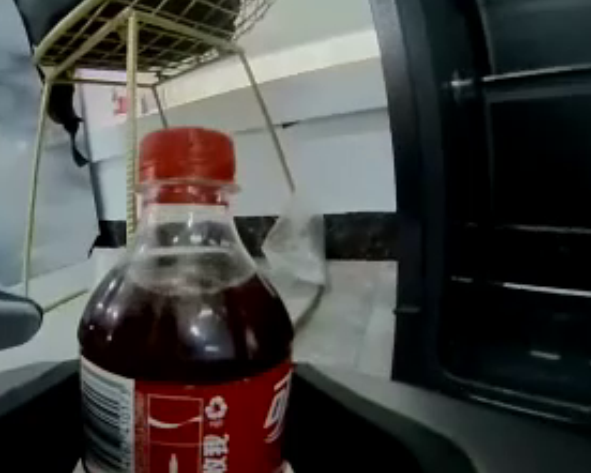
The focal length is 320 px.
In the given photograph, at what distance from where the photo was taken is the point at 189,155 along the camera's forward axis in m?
0.075

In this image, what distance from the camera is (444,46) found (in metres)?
0.226

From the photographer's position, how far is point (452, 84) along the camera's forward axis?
0.230 m

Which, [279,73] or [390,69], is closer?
[390,69]

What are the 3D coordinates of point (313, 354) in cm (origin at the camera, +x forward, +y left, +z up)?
(38.8, -2.5, -13.9)

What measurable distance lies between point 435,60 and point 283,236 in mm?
362

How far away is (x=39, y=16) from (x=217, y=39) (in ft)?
0.850

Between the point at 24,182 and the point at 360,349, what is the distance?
2.670ft

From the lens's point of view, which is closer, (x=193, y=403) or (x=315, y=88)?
(x=193, y=403)

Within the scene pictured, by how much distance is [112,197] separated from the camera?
2.721 ft

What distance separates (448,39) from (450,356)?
0.246 meters

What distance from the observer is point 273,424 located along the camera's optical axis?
75 millimetres

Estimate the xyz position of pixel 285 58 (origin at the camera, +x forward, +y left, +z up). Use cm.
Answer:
(78.3, 0.5, 45.5)

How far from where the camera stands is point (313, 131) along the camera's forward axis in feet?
2.142

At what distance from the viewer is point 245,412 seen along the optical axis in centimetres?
6.6

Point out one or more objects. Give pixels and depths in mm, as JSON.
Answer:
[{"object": "soda bottle", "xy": [185, 399], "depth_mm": 59}]

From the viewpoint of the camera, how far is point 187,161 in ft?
0.245

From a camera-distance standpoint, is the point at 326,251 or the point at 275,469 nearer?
the point at 275,469
